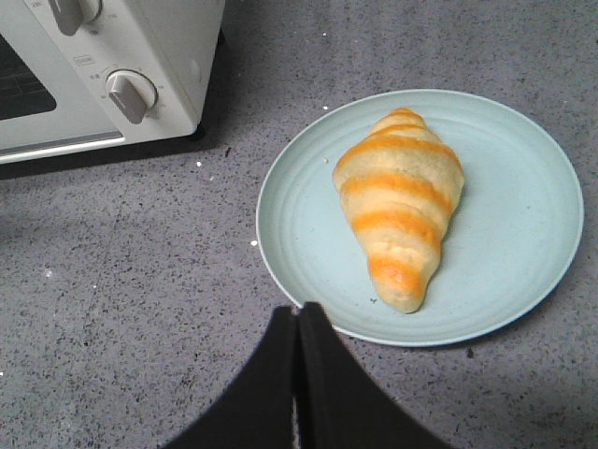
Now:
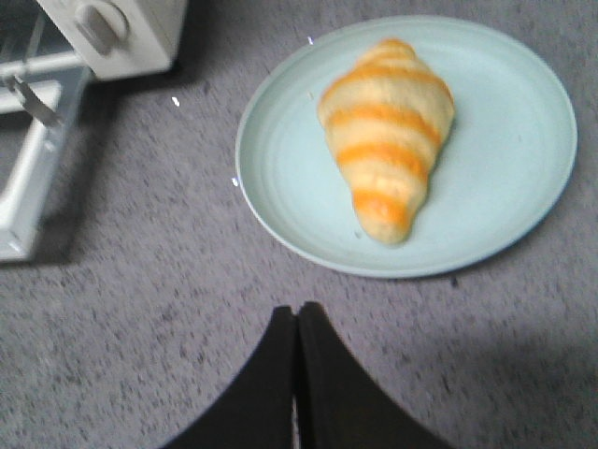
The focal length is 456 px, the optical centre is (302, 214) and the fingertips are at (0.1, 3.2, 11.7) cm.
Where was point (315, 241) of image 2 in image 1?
[331, 306]
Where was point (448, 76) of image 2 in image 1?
[456, 145]
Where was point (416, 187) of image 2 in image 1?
[429, 255]
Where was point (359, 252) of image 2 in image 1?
[375, 318]
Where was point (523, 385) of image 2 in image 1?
out of view
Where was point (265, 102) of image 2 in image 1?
[284, 167]
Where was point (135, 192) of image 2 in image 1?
[158, 251]
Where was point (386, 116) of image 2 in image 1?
[399, 184]
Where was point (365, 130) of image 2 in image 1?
[379, 198]
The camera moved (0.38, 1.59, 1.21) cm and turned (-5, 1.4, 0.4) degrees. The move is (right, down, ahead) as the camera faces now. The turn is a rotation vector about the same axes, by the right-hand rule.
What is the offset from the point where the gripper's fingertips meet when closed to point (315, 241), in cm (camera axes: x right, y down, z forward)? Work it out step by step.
Same point in image 1: (331, 306)
Lens distortion: small
Corrected for the turn = (331, 306) rotated by (5, -1.4, -0.4) degrees = (320, 265)
Parallax in y = 265 - 241 = 24 px
Pixels from centre = 265 - 214 = 51 px
Depth = (focal length * move down - pixels from centre * move ahead) / parallax = (456 * 1.59 - 51 * 1.21) / 24 = (725.04 - 61.71) / 24 = 663.33 / 24 = 27.6 cm
Right of the camera = (x - centre x) * depth / focal length = (315 - 302) * 27.6 / 456 = 0.8 cm
Down from the camera = (y - centre y) * depth / focal length = (241 - 214) * 27.6 / 456 = 1.6 cm
From the fingertips = (right, down, depth) - fingertips = (0.8, 1.6, 27.6) - (0.1, 3.2, 11.7) = (0.7, -1.6, 15.9) cm
Between the fingers? no
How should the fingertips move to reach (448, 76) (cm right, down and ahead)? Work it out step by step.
Same point in image 1: (456, 145)
Lens distortion: small
Corrected for the turn = (456, 145) rotated by (5, -1.4, -0.4) degrees = (446, 103)
Parallax in y = 103 - 76 = 27 px
Pixels from centre = 103 - 214 = -111 px
Depth = (focal length * move down - pixels from centre * move ahead) / parallax = (456 * 1.59 - (-111) * 1.21) / 27 = (725.04 - (-134.31)) / 27 = 859.35 / 27 = 31.8 cm
Right of the camera ≈ 10.0 cm
Down from the camera ≈ -9.6 cm
From the fingertips = (right, down, depth) - fingertips = (10.0, -9.6, 31.8) - (0.1, 3.2, 11.7) = (9.9, -12.8, 20.1) cm
Between the fingers? no
